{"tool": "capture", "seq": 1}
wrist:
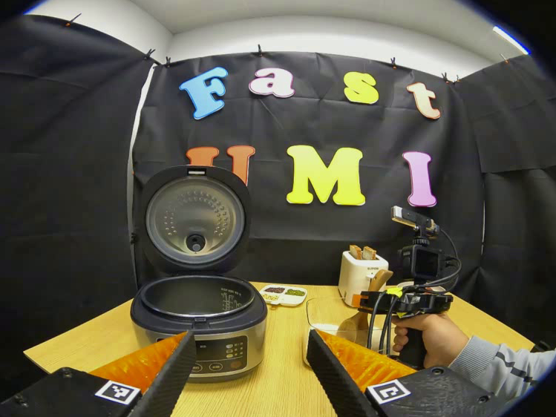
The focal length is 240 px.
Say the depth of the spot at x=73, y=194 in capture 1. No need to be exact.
Roughly 69 centimeters.
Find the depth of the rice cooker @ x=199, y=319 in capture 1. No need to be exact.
The camera is 27 centimeters from the rice cooker @ x=199, y=319 in capture 1.
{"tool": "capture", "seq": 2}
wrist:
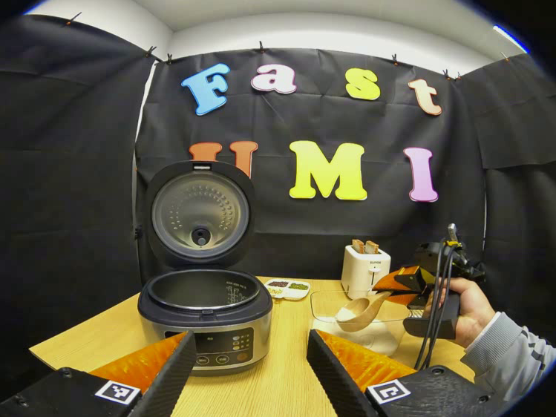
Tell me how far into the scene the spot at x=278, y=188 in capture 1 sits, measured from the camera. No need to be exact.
98 centimeters from the camera.
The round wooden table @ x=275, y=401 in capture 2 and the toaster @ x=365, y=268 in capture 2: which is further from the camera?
I'd go with the toaster.
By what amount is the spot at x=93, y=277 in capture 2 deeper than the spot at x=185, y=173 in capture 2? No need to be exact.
Something like 34 centimeters.
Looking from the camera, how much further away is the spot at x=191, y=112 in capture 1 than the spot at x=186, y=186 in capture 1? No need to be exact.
Estimated 61 centimeters.
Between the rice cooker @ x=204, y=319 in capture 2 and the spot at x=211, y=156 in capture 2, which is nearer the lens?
The rice cooker @ x=204, y=319 in capture 2 is closer to the camera.
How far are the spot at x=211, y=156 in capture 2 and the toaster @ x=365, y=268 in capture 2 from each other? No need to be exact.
It comes to 80 centimeters.
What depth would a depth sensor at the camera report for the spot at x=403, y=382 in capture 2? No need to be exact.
It's about 6 centimeters away.
